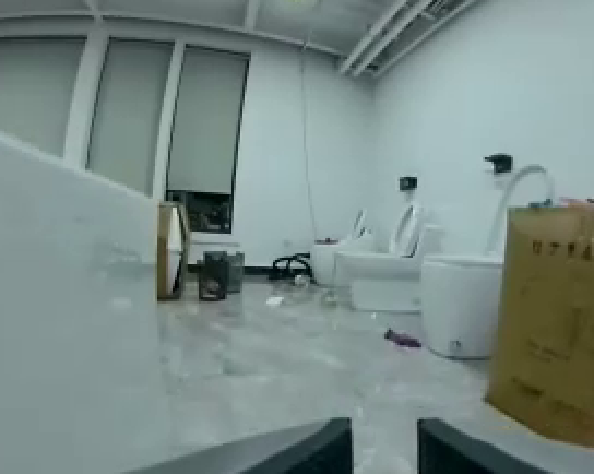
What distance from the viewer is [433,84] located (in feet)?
9.252

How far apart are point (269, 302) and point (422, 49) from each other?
2.935 m

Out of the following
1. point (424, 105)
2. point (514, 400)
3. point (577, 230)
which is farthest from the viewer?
point (424, 105)

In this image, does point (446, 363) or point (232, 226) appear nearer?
point (446, 363)

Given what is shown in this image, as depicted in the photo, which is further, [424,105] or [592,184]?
[424,105]

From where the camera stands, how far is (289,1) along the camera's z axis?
3316 mm

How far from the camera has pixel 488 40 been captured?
209.2 centimetres

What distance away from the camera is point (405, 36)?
3.409m

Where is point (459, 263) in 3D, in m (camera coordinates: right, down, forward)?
(0.688, 0.107, 1.283)

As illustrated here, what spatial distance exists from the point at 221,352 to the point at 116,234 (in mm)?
1097

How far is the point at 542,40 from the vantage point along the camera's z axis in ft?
5.159

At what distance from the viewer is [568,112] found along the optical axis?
1.396 metres

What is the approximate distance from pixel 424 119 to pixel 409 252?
58.51 inches

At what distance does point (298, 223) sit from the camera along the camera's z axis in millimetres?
4127

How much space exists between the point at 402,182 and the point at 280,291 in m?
1.593

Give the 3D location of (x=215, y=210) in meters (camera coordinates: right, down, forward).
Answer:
(-0.975, -0.313, 4.039)

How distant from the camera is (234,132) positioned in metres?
4.026

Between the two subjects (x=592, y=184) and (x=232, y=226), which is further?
(x=232, y=226)

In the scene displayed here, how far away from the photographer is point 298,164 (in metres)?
4.116

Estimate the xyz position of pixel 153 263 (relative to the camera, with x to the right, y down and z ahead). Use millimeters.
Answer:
(-310, 53, 721)

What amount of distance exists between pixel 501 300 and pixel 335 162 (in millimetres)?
3522

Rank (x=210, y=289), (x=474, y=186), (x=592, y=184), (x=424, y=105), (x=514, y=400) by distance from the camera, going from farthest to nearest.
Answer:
(x=424, y=105)
(x=210, y=289)
(x=474, y=186)
(x=592, y=184)
(x=514, y=400)

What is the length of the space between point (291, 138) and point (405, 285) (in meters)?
2.544
